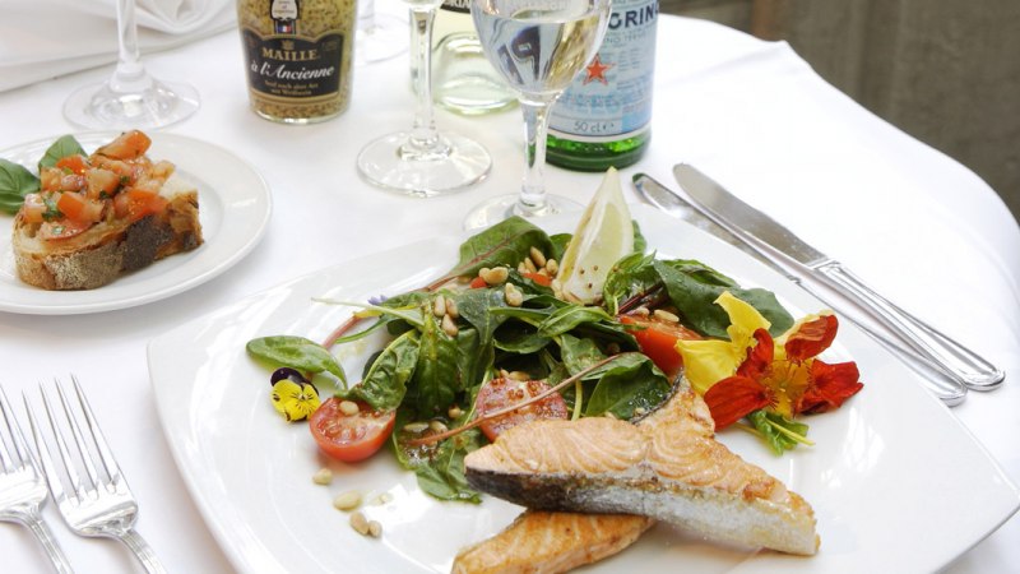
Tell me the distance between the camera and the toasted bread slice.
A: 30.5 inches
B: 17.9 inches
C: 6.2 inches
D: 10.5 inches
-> A
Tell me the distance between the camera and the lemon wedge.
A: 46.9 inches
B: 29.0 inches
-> B
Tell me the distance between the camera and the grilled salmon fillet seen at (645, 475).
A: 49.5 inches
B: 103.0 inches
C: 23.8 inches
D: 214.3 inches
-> C
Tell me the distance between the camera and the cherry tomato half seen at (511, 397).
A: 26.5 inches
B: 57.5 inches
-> A
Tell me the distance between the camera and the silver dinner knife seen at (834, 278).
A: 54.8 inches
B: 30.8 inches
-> B
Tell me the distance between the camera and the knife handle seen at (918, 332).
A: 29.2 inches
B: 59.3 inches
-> A
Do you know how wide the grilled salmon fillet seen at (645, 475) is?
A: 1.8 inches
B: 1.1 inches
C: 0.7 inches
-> A
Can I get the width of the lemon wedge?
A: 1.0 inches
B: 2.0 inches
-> A
